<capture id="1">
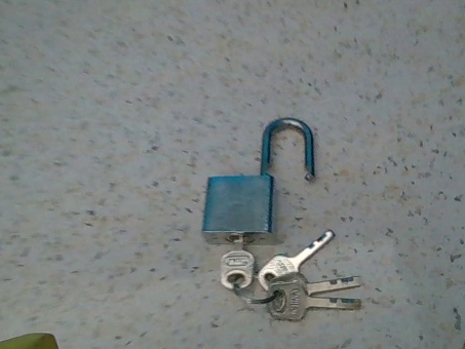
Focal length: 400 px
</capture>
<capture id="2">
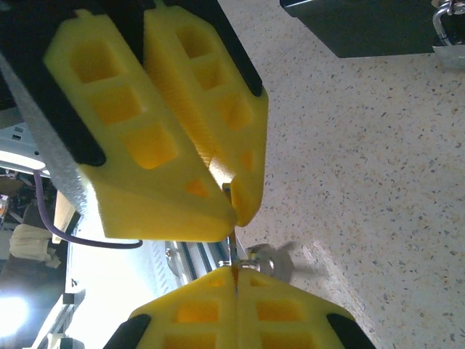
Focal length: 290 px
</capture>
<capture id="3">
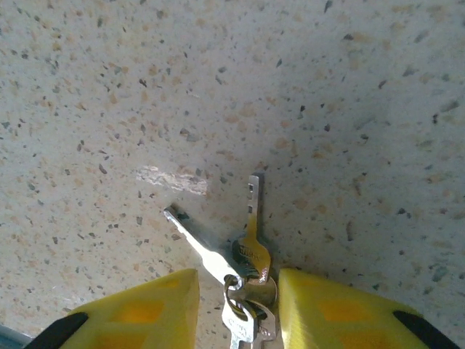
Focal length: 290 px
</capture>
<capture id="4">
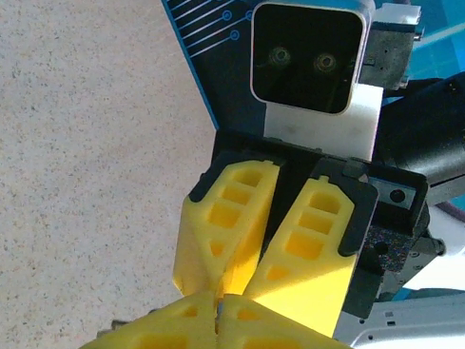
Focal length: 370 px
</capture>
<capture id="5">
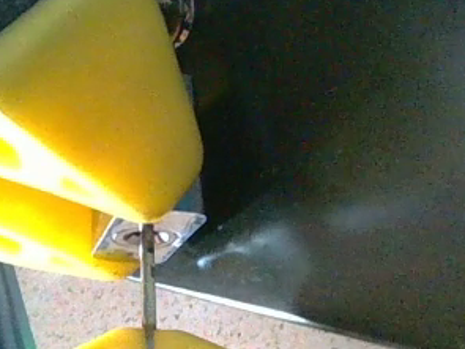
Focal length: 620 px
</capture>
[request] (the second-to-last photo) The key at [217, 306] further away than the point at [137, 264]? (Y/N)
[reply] N.
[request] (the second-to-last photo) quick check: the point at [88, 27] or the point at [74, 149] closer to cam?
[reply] Should be the point at [74, 149].
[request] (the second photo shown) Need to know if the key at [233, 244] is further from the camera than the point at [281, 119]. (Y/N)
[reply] N.
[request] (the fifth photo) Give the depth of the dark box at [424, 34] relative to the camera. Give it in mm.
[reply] The depth is 79 mm.
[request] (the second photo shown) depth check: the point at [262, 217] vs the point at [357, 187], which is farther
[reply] The farther one is the point at [262, 217].
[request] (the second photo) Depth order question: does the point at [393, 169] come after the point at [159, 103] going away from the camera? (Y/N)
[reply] Y.
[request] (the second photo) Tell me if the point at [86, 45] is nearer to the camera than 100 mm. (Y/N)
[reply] Y.
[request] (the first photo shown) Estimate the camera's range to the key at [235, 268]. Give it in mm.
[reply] I'd say 160 mm.
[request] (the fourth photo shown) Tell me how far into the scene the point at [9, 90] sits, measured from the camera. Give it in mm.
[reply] Its depth is about 306 mm.
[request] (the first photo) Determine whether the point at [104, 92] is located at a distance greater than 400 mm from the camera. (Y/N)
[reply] N.
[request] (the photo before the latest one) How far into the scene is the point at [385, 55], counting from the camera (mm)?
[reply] Roughly 141 mm from the viewpoint.
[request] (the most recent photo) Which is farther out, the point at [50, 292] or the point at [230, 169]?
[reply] The point at [50, 292] lies farther out.
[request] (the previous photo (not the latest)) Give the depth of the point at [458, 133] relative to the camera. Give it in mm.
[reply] Estimated at 203 mm.
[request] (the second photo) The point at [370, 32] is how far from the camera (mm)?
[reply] 213 mm, roughly.
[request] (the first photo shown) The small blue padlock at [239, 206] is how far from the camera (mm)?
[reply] Somewhere near 164 mm.
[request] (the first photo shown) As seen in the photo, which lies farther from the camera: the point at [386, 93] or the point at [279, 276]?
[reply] The point at [386, 93] is the farther one.
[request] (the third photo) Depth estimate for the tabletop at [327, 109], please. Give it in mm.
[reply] Looks like 75 mm.
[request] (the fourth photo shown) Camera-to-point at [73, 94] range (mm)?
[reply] Looks like 377 mm.
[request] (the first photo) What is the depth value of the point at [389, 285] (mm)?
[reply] I'd say 152 mm.
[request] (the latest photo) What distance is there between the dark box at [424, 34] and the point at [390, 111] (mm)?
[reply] approx 11 mm
